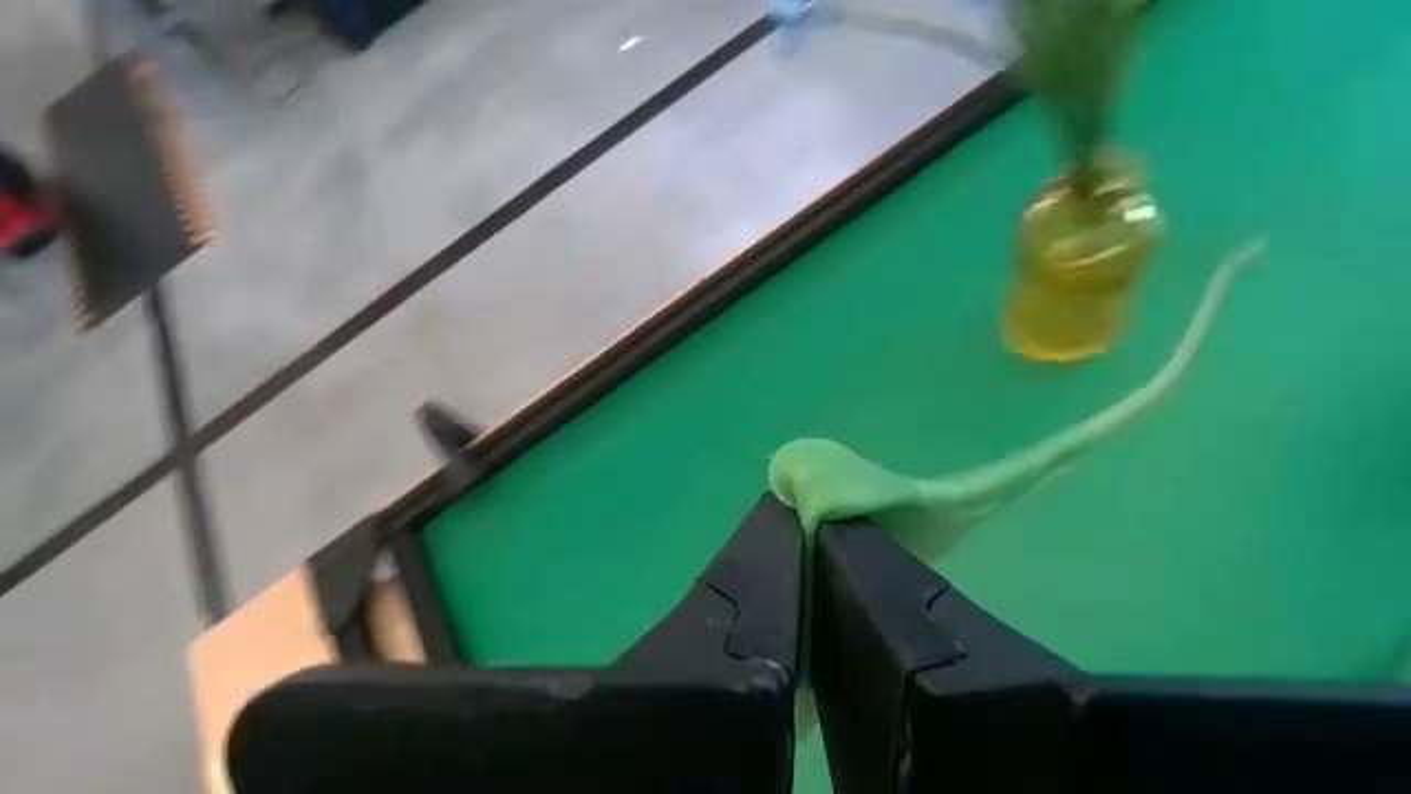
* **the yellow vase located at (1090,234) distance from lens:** 33 cm.
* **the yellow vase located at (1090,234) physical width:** 6 cm.
